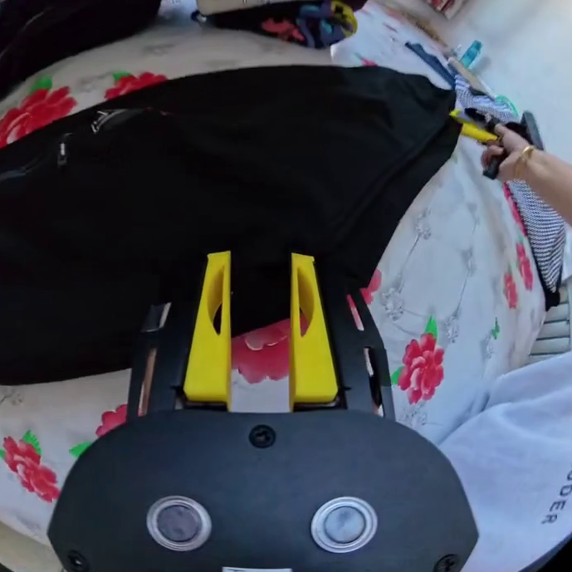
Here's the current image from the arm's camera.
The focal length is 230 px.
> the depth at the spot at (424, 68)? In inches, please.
25.5
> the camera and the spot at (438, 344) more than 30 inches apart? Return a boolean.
false
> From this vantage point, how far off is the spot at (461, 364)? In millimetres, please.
340
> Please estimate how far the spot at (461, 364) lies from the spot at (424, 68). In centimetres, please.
118.4
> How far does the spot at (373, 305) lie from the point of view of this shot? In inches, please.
11.5
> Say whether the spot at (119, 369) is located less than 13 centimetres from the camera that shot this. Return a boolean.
false
